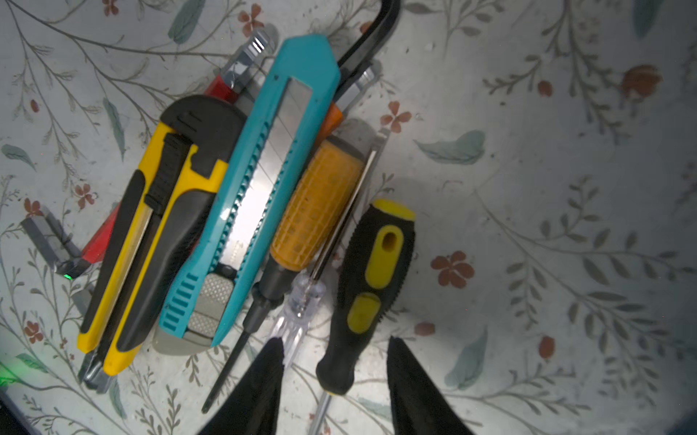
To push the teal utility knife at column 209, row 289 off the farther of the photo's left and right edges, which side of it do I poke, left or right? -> left
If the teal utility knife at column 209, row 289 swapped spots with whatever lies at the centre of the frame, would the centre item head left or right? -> left
